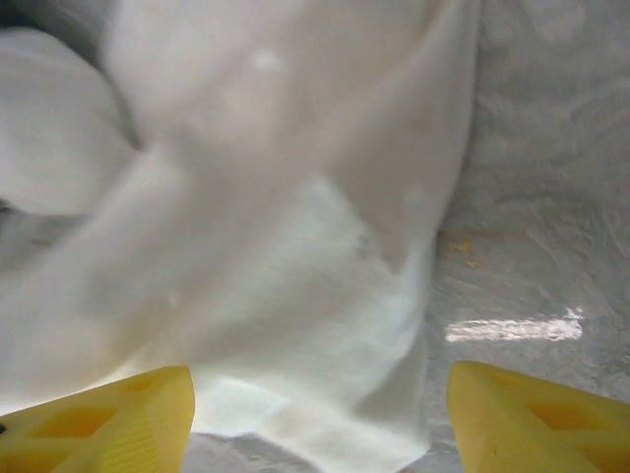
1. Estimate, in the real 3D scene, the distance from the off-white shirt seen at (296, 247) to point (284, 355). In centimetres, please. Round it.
3 cm
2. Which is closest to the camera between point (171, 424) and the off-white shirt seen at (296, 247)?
Point (171, 424)
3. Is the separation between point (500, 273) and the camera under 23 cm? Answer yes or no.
Yes
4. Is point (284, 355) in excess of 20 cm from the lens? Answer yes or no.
No
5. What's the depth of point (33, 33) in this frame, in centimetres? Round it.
18 cm
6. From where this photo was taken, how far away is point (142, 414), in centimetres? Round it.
7 cm
